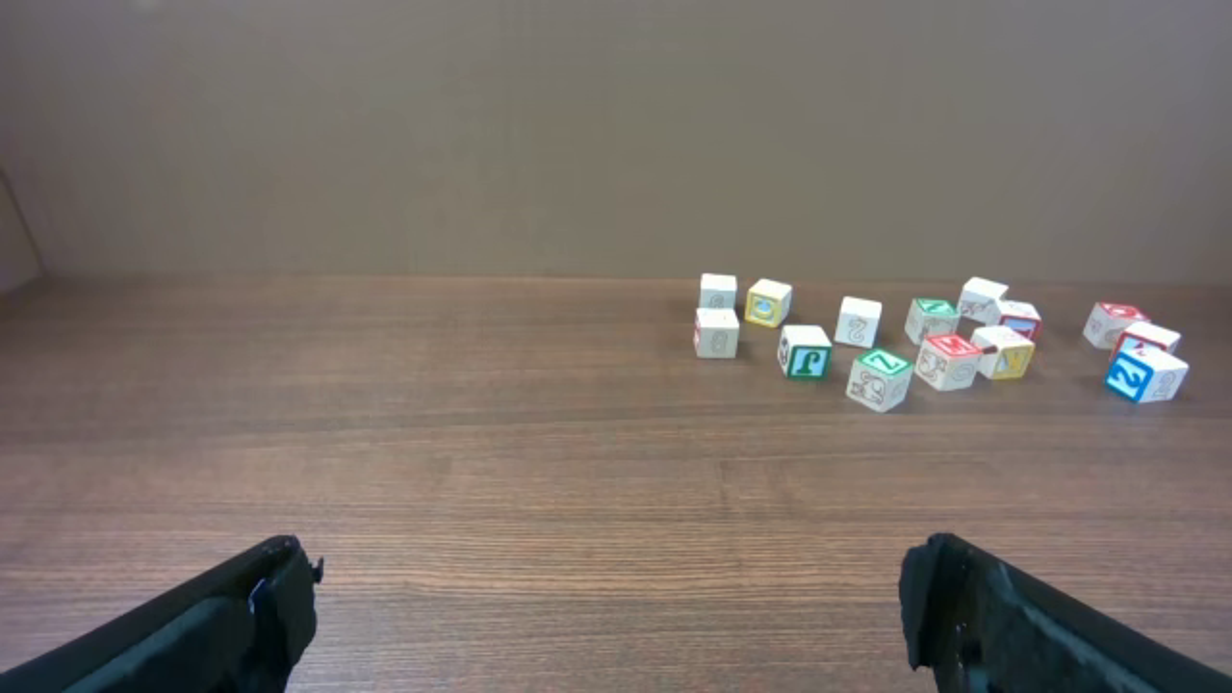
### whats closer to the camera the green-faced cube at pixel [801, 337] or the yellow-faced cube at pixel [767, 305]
Comparing how far the green-faced cube at pixel [801, 337] and the yellow-faced cube at pixel [767, 305] are from the camera, the nearer is the green-faced cube.

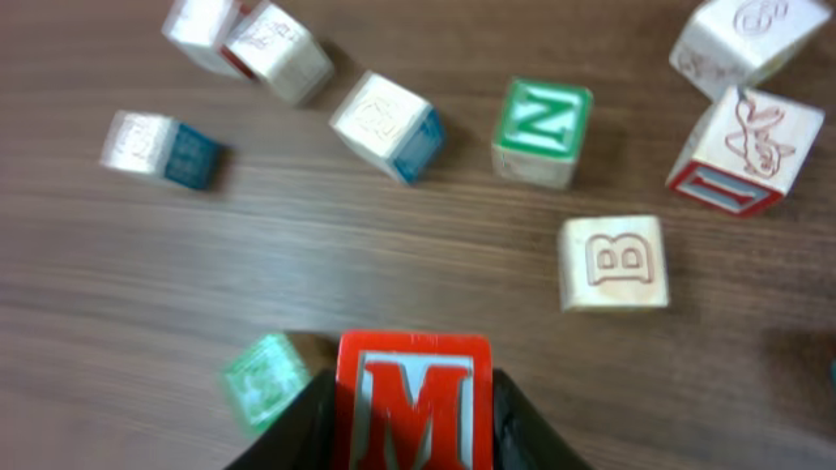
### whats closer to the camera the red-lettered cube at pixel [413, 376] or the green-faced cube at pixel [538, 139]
Comparing how far the red-lettered cube at pixel [413, 376] and the green-faced cube at pixel [538, 139] are from the camera, the nearer is the red-lettered cube.

